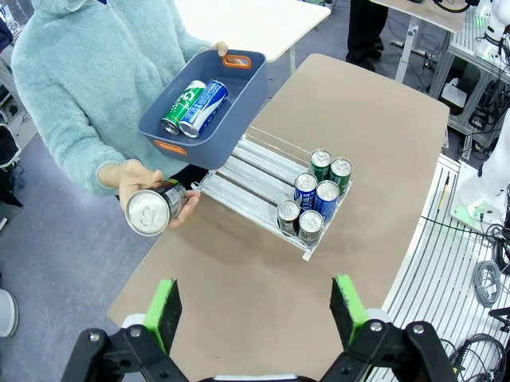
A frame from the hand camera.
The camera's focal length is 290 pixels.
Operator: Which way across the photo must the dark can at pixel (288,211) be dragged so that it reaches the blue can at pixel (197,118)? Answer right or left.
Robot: left
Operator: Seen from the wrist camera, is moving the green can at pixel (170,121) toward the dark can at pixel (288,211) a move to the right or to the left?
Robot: right
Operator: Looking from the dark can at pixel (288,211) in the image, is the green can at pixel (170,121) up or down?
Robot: up
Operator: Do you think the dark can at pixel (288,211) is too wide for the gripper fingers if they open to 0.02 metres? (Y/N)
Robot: Y
